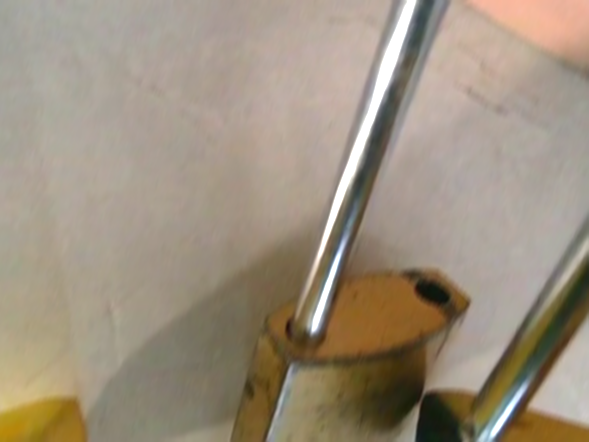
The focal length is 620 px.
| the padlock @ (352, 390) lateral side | right |
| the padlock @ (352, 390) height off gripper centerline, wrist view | up: 1.3 cm |
